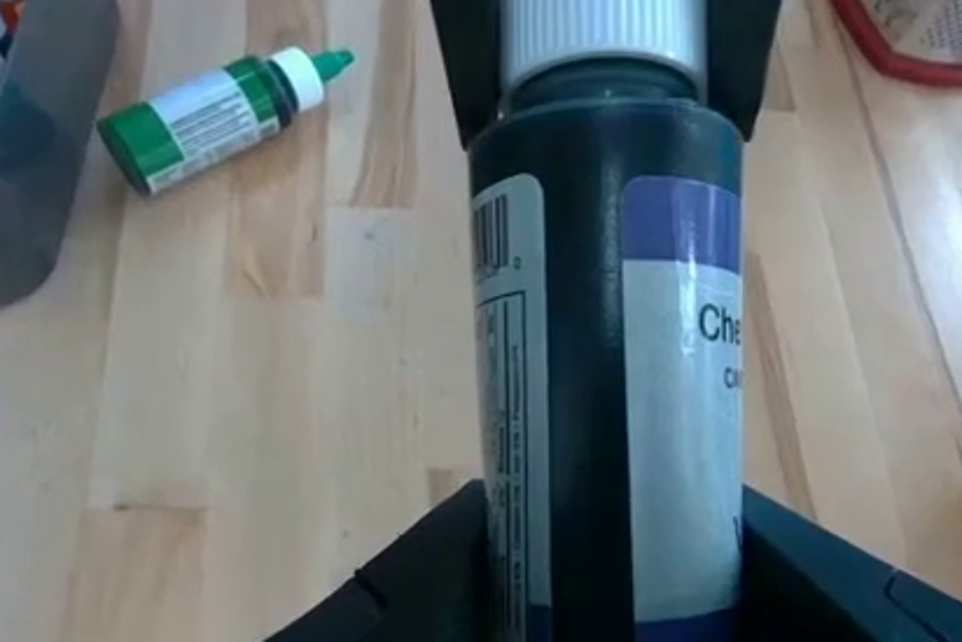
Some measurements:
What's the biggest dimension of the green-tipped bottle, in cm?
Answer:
11.6 centimeters.
